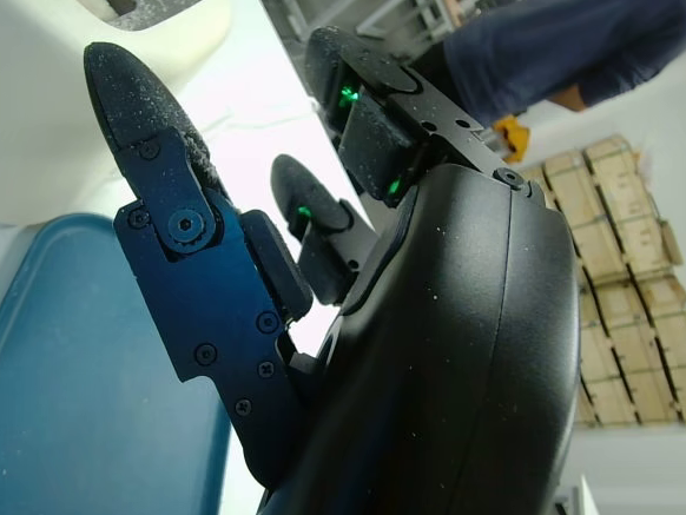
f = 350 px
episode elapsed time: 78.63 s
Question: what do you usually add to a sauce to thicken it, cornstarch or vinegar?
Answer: Cornstarch

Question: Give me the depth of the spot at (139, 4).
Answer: Approx. 13.8 centimeters

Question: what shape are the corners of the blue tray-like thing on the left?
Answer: The visible corner is rounded.

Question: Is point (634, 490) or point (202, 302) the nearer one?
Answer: Point (202, 302)

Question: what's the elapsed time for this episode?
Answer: 78.63 s

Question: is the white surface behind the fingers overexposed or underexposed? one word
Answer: Overexposed

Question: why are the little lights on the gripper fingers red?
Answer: They aren't red, the little lights on the fingers are green.

